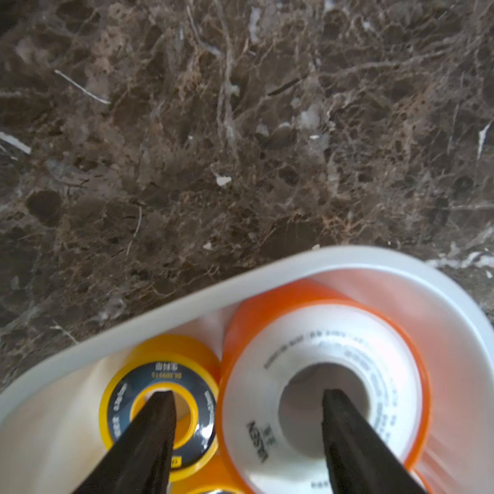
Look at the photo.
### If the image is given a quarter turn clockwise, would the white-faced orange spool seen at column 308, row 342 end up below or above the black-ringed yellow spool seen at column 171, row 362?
Below

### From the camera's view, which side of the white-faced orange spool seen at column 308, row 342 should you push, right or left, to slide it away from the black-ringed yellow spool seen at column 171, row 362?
Left

